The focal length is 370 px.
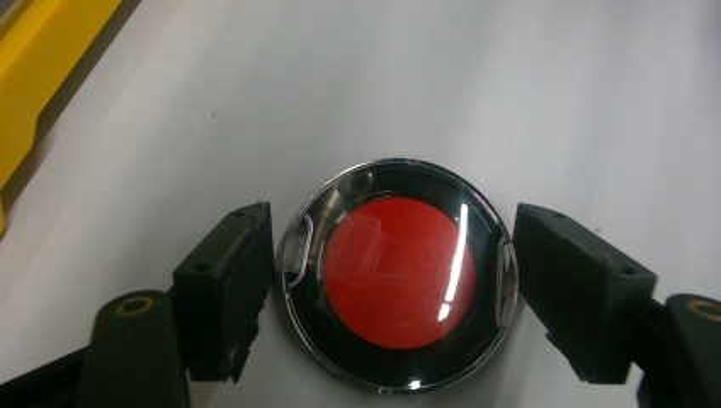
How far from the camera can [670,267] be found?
10.9 cm

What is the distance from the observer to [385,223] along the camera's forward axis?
0.342ft

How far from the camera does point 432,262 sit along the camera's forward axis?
0.331ft

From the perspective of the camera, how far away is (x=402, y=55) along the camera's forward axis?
13.3 centimetres

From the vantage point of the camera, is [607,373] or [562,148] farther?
[562,148]

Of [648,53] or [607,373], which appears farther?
[648,53]

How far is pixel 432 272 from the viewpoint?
0.100 metres

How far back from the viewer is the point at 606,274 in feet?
0.211

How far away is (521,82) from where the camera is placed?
12.9cm

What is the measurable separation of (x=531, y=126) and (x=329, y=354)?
97mm

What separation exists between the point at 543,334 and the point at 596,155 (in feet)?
0.200

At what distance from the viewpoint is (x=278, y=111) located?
0.126 meters

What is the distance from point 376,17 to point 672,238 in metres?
0.124

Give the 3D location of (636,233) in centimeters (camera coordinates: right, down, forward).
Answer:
(8.5, 0.9, 11.2)

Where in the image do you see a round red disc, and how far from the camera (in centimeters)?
(400, 274), 10.0 centimeters

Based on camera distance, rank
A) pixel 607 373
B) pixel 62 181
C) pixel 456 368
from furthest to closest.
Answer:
pixel 62 181
pixel 456 368
pixel 607 373

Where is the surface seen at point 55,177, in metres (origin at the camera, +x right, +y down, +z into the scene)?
(-0.098, -0.009, 0.118)

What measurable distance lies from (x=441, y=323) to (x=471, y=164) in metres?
0.052
